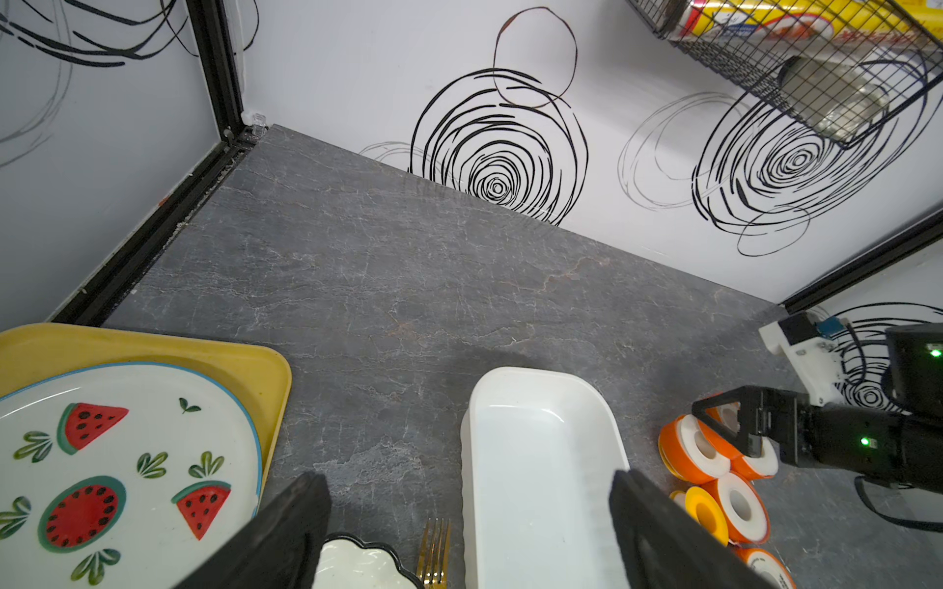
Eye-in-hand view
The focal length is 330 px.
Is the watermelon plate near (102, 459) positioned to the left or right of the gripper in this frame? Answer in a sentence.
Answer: In the photo, the watermelon plate near (102, 459) is found to the left of the gripper.
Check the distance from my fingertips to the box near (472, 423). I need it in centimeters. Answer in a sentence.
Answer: The separation between the fingertips and the box near (472, 423) measures 21.3 centimeters.
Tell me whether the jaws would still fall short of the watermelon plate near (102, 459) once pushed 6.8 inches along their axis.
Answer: nope
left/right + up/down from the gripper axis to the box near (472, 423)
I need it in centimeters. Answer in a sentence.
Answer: The sideways and vertical offset from the gripper's axis to the box near (472, 423) is 0.4 centimeters to the right and 14.4 centimeters down.
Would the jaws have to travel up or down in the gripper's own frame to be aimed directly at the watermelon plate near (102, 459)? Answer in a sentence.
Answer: In gripper coordinates, the vertical direction toward the watermelon plate near (102, 459) is down.
